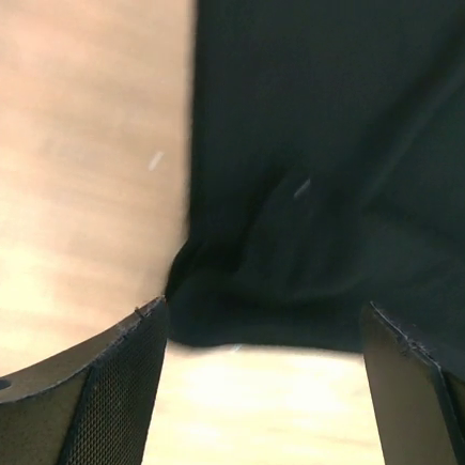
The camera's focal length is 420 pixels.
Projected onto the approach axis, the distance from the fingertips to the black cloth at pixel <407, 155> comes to 10.1cm.
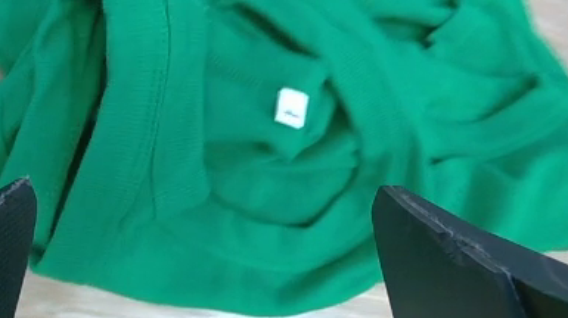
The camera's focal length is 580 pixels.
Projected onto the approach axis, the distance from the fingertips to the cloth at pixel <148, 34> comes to 7.8cm.
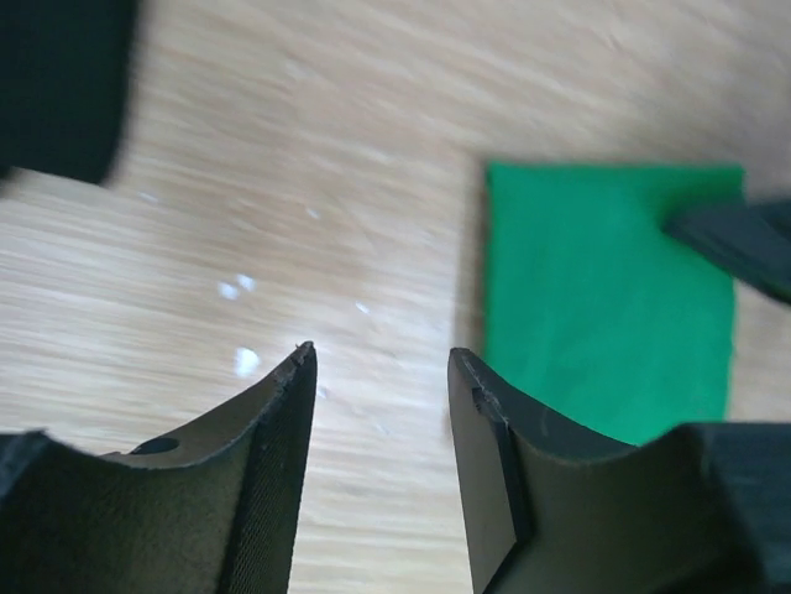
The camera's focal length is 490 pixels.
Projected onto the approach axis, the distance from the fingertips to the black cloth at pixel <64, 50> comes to 13.4cm.
